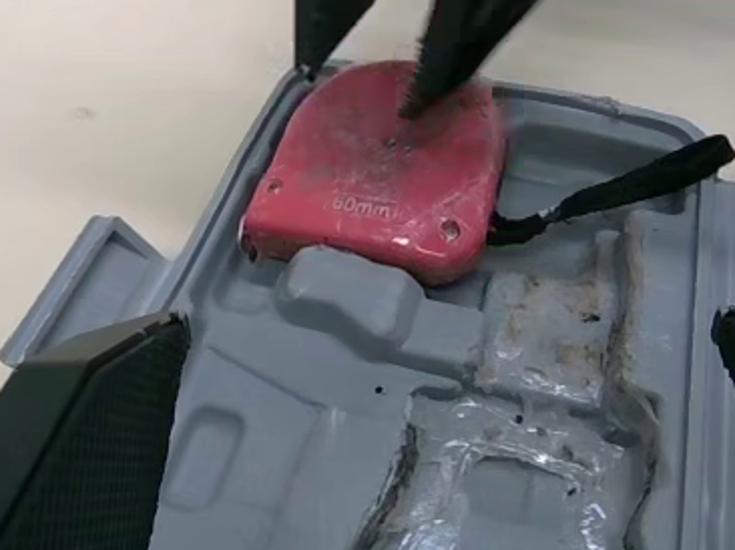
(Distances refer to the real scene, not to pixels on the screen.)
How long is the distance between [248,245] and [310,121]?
0.037 m

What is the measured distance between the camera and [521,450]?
0.542 feet

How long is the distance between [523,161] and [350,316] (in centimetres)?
7.3

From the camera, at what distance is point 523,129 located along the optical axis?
0.210 metres

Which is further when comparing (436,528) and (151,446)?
(436,528)

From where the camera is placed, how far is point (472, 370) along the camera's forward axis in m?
0.176

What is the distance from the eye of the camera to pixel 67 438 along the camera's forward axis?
67 mm

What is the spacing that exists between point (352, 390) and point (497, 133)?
0.245ft

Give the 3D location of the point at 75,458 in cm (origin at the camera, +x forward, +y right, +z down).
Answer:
(6.9, -2.5, 1.6)

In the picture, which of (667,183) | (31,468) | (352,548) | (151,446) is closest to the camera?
(31,468)

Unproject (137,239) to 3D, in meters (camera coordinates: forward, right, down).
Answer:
(0.179, -0.052, -0.008)

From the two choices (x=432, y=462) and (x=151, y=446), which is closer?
(x=151, y=446)

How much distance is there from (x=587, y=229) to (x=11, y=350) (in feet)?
0.447

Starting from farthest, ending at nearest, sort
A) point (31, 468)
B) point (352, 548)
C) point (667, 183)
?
point (667, 183) → point (352, 548) → point (31, 468)

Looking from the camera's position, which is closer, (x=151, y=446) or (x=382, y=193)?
(x=151, y=446)

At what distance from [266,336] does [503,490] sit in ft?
0.215

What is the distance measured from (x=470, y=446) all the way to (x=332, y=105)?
0.095 metres

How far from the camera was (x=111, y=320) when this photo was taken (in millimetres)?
175

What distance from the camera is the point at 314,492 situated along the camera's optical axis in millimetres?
156

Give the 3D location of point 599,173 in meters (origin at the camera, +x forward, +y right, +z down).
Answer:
(0.212, 0.063, -0.027)

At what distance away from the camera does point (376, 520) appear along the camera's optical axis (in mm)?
155

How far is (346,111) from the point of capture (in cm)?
20.5

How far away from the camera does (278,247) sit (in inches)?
7.59
